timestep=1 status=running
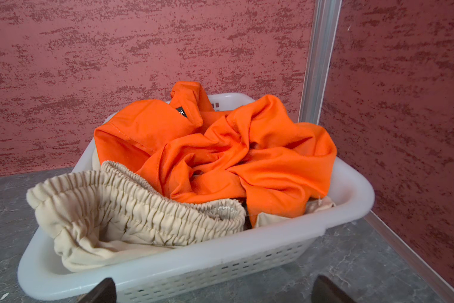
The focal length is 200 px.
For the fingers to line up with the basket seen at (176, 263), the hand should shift 2.2 centimetres to the left.
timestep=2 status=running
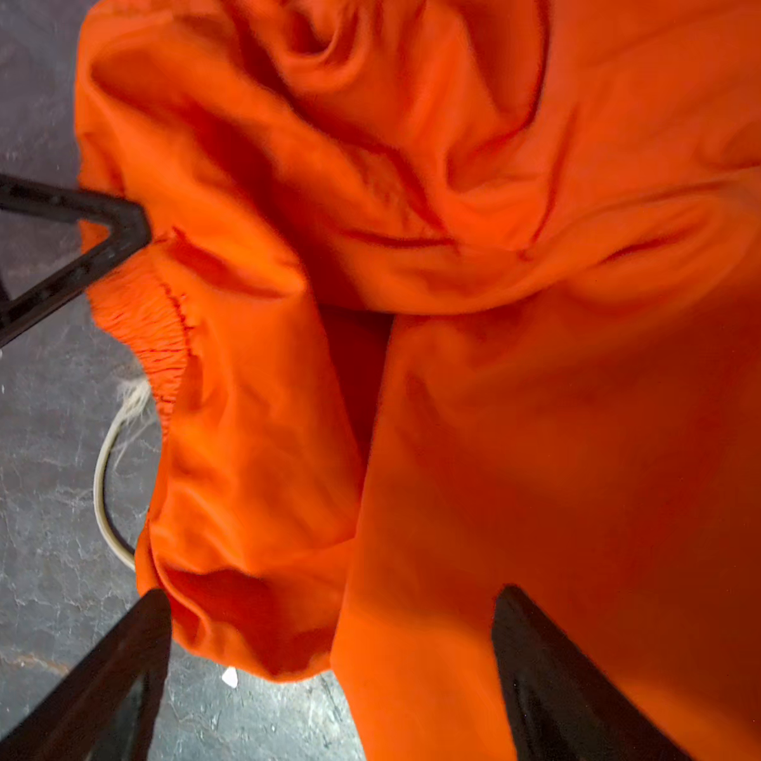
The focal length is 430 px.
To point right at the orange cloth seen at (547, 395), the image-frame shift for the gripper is up.
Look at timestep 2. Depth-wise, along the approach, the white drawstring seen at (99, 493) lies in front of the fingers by 13.6 centimetres.
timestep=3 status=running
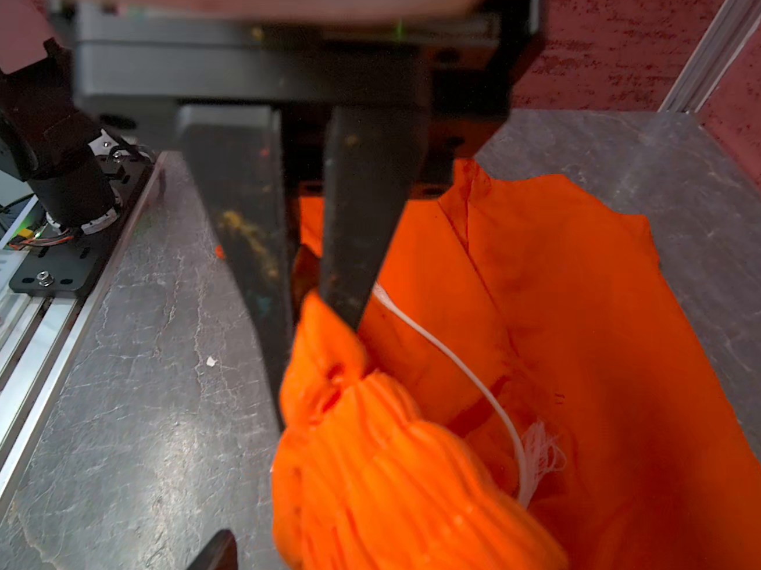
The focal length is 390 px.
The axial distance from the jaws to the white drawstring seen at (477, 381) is 19.4 centimetres.
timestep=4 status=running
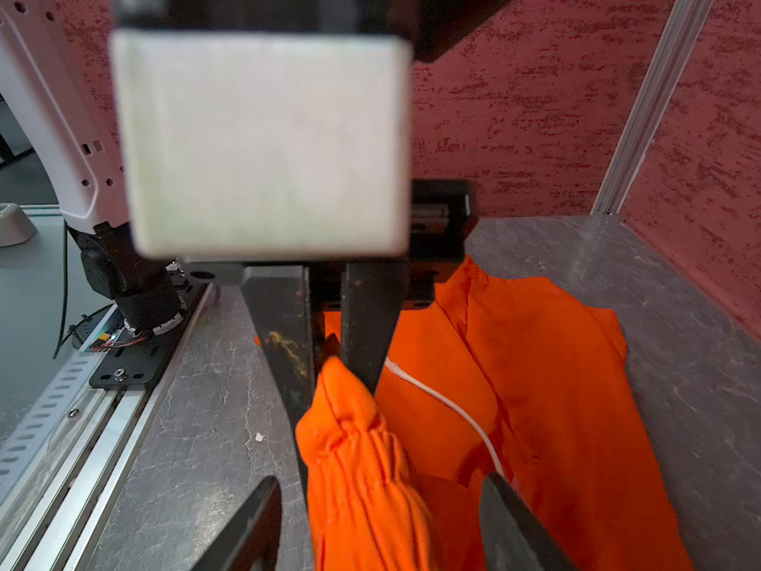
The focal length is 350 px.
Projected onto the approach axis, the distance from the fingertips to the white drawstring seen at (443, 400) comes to 20.7 centimetres.
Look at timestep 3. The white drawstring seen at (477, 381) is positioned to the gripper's right.
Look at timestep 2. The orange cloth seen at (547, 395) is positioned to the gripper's right.
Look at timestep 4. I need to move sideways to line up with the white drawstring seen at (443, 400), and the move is 7.2 centimetres to the right.
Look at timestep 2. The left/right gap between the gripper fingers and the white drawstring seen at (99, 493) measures 13.2 centimetres to the left.
